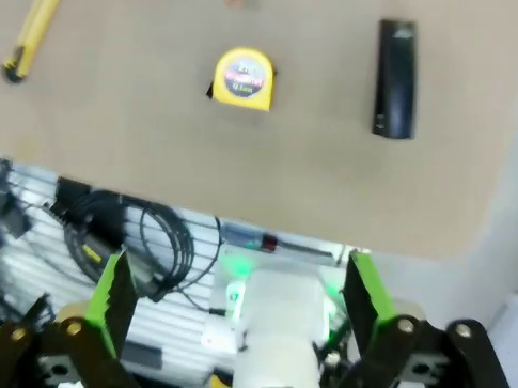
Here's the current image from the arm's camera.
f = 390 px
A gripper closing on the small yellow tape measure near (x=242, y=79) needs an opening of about 5.9 cm.
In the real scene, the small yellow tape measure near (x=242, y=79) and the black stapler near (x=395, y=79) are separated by 14.8 cm, point to point.
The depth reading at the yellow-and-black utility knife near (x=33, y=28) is 41.1 cm.
